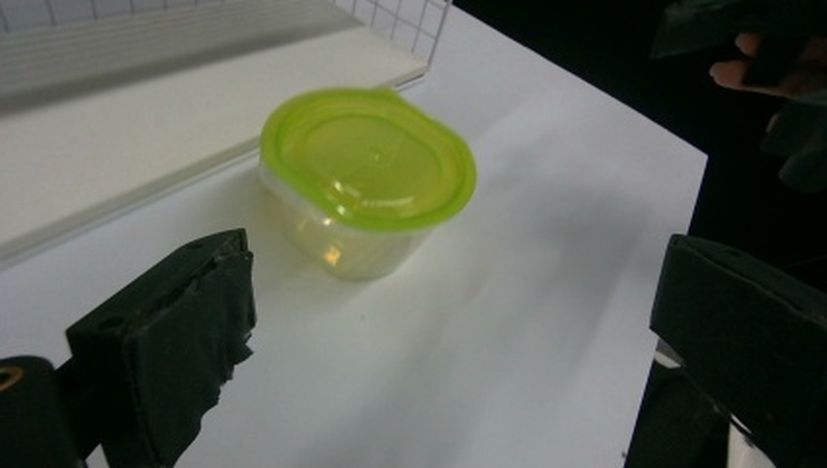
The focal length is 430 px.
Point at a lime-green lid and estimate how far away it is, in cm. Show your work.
Position in the image: (371, 160)
Endpoints: (287, 102), (451, 215)
Apparent span = √((451 − 287)² + (215 − 102)²) = 199 px
Physical span ≈ 10.1 cm
Distance from the camera = focal length × physical span ÷ apparent span = 430 × 10.1 ÷ 199 = 21.8 cm
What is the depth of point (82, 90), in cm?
24.5
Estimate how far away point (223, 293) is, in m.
0.076
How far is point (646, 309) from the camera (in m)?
0.281
